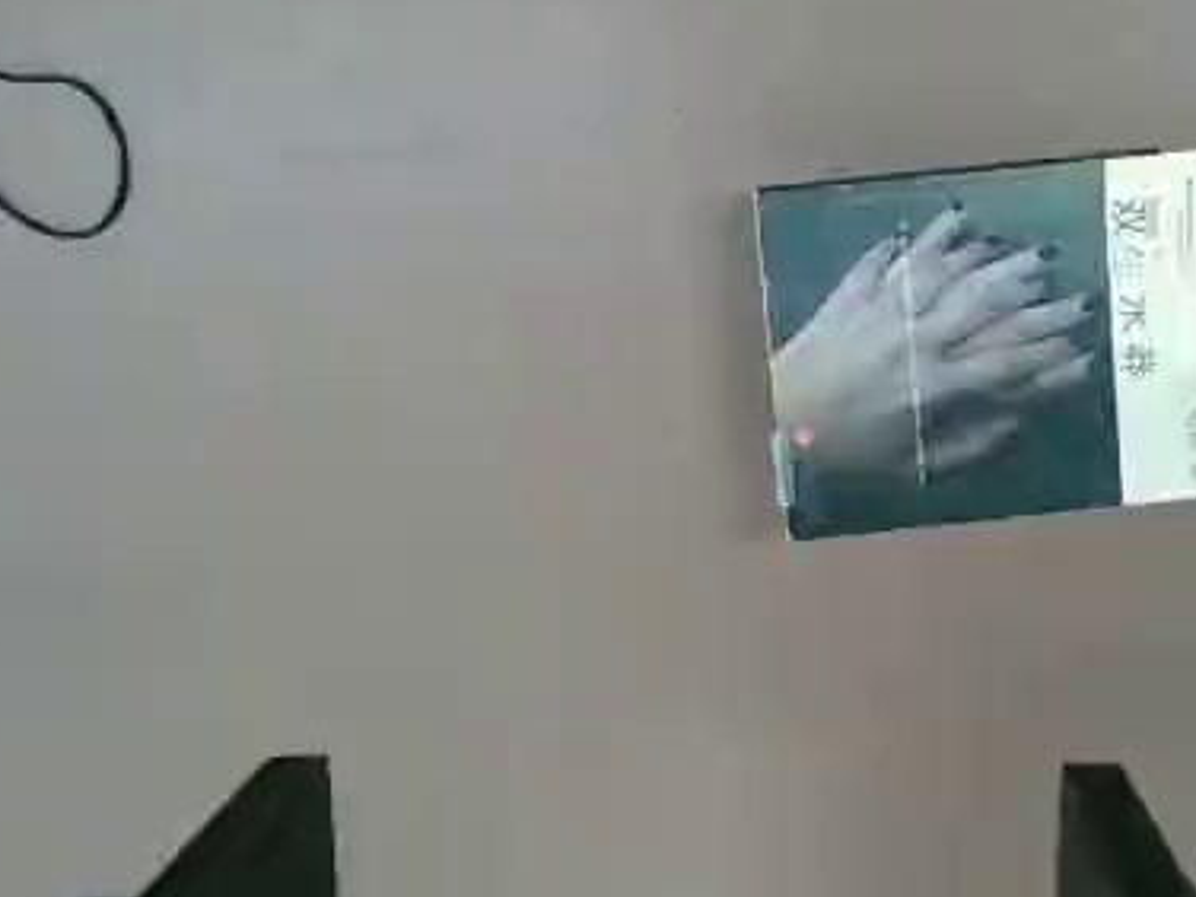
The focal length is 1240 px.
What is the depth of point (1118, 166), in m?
0.563
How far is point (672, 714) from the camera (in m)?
0.633
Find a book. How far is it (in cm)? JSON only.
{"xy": [984, 351], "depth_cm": 57.5}
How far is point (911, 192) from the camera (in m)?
0.560
